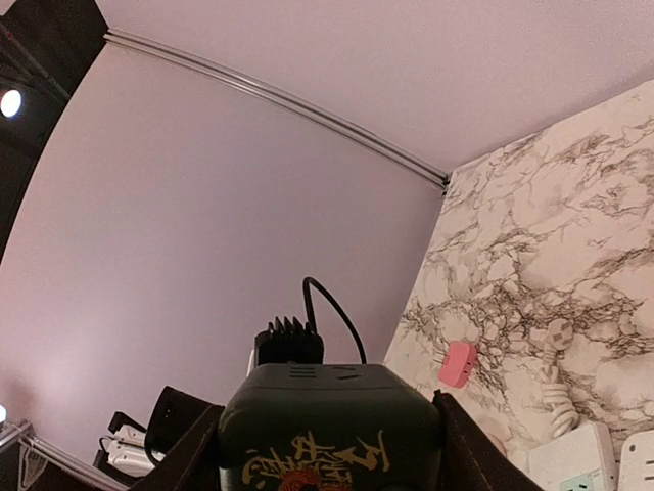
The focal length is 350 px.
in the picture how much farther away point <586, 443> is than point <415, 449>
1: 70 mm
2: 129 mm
2
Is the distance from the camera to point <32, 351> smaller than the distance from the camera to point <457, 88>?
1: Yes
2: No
2
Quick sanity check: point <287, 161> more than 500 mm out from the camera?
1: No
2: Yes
2
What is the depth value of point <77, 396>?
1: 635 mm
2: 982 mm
1
